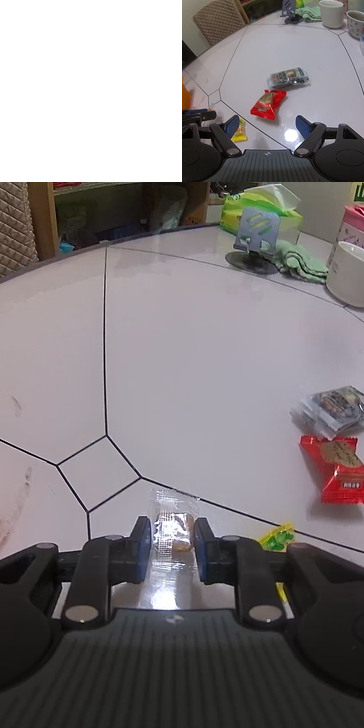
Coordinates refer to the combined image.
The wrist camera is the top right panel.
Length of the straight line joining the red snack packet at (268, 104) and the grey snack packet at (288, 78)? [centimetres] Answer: 6.8 cm
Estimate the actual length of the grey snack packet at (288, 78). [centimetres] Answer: 8.6 cm
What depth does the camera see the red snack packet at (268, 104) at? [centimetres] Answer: 21.1 cm
